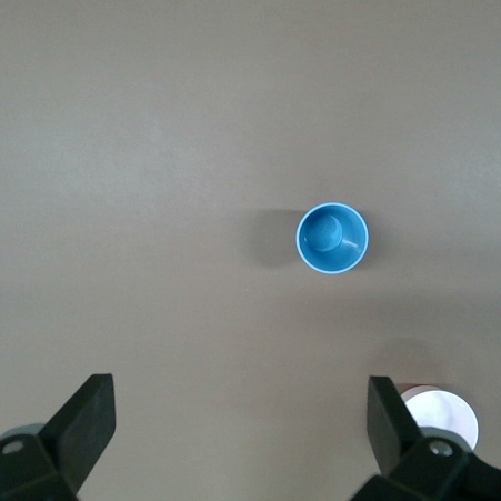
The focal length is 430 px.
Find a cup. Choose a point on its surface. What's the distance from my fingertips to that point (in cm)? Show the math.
Where the fingertips would meet: at (240, 401), depth ≈ 16.4 cm
Cup: at (332, 233), depth ≈ 60.2 cm
Forward = object depth − fingertip depth = 60.2 − 16.4 = 43.8 cm
Right of the fingertips ≈ 10.1 cm
Down from the fingertips ≈ -7.0 cm
Total distance = √(forward² + right² + down²) = √(43.8² + 10.1² + (-7.0)²) = 45.5 cm
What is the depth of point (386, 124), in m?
0.597
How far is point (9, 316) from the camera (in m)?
0.621
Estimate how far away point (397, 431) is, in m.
0.116
